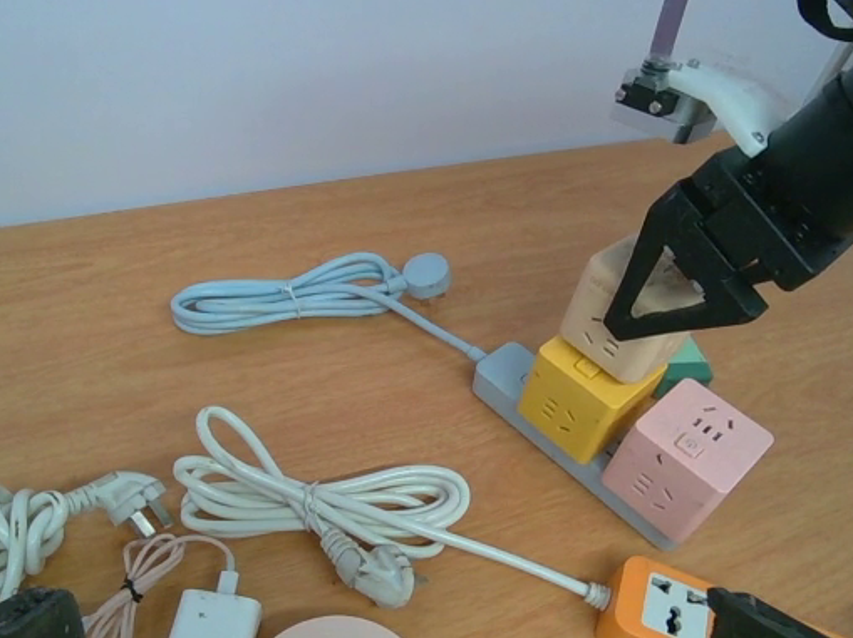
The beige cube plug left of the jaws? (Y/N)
N
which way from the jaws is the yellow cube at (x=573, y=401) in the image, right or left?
Right
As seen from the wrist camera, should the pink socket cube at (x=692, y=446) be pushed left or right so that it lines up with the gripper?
Left
